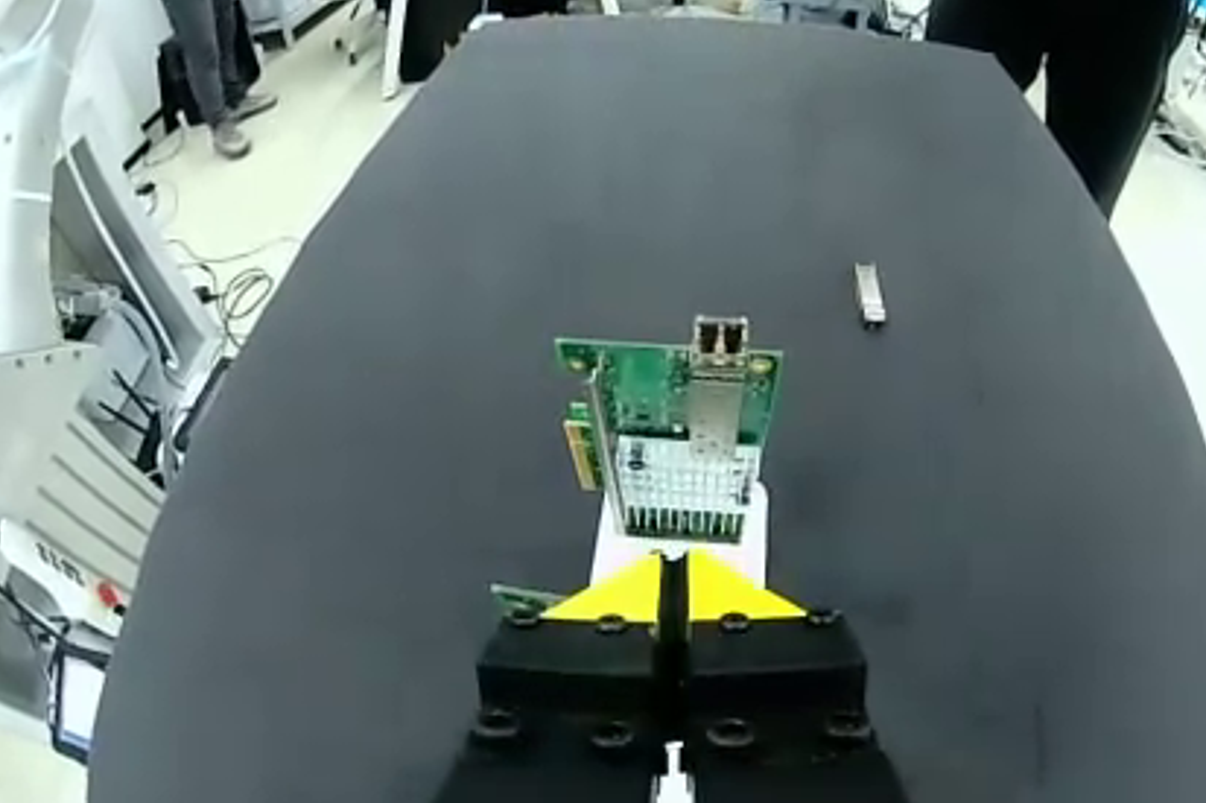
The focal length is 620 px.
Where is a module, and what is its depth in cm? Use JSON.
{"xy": [667, 430], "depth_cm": 20.0}
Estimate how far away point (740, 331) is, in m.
0.163
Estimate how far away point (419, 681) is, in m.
0.229
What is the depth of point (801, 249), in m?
0.411
